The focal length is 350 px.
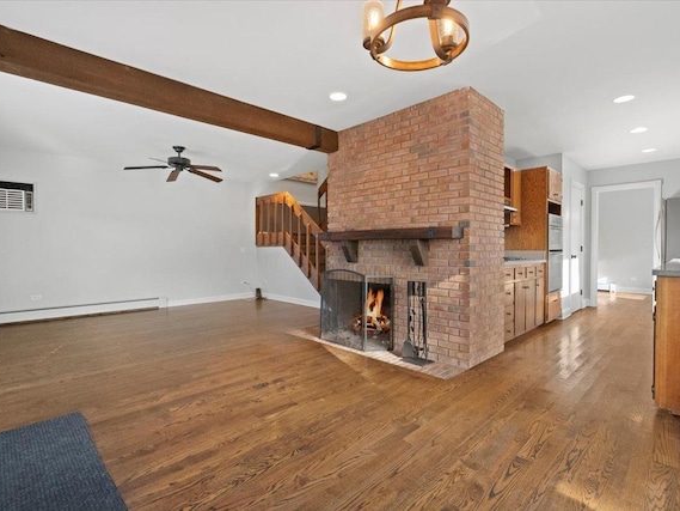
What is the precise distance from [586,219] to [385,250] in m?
4.67

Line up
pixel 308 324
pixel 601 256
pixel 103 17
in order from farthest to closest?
pixel 601 256 > pixel 308 324 > pixel 103 17

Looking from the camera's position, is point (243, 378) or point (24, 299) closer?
point (243, 378)

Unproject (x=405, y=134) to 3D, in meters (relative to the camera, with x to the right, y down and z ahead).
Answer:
(0.70, -1.28, 3.69)

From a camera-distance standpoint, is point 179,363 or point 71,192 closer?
point 179,363

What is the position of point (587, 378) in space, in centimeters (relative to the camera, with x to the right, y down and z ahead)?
(209, 104, 292)

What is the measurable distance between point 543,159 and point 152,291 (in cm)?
735

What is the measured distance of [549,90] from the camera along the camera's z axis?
10.7 feet

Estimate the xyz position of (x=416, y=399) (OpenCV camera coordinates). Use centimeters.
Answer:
(57, 106, 257)

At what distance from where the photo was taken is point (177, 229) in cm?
714

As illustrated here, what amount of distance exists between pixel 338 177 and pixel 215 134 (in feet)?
5.74

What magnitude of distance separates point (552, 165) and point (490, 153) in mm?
2750

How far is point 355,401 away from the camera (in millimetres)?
2555

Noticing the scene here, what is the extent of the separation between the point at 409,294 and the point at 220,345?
227cm

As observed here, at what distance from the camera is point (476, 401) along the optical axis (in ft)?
8.27

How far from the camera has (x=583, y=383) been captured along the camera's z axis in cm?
283

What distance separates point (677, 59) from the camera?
2.72m

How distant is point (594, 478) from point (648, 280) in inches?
332

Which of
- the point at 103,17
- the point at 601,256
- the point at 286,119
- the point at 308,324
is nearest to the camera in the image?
the point at 103,17

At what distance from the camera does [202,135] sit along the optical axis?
467 cm

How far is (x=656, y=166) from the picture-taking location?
5767mm

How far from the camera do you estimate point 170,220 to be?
7.04 meters

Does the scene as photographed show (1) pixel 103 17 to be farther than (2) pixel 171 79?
No
